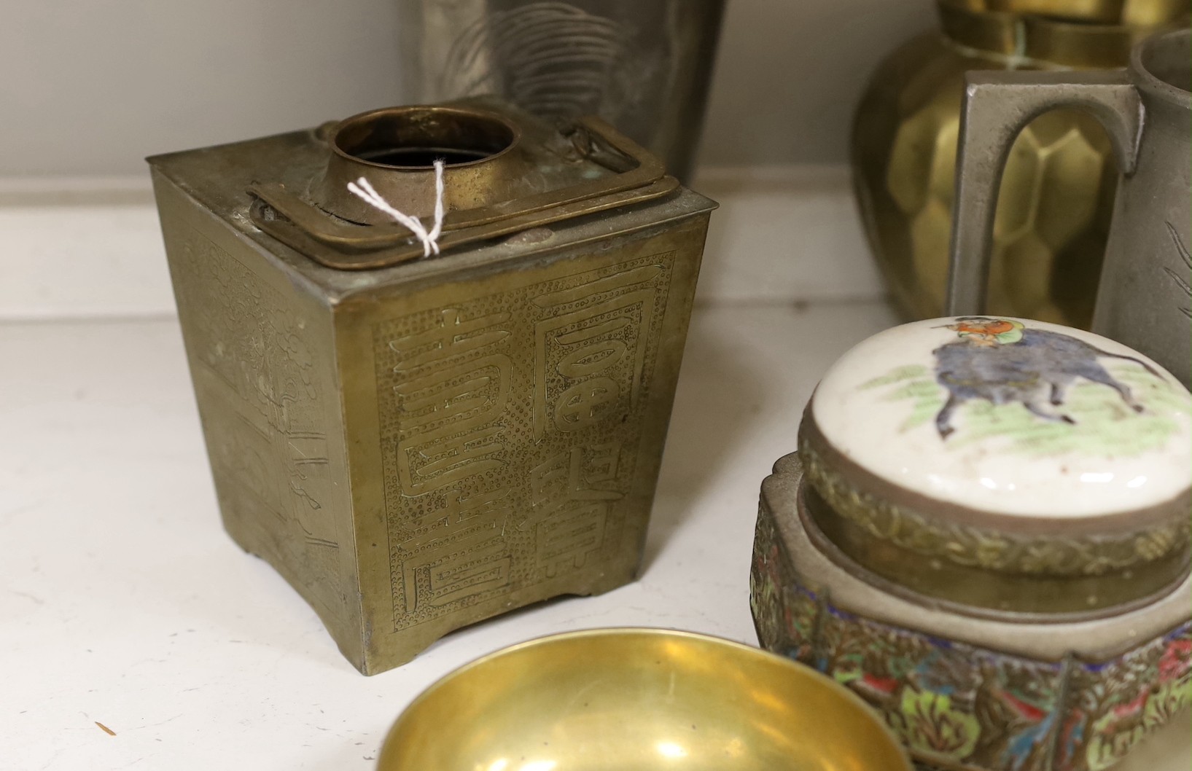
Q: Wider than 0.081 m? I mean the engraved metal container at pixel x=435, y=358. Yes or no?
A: Yes
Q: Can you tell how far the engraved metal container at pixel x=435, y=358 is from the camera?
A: 0.478 m
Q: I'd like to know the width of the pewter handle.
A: 0.049 m
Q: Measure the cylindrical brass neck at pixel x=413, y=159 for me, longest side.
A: 0.055 m
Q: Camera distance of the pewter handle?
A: 0.524 m
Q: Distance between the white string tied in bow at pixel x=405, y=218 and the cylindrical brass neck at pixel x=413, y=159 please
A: 0.069 m
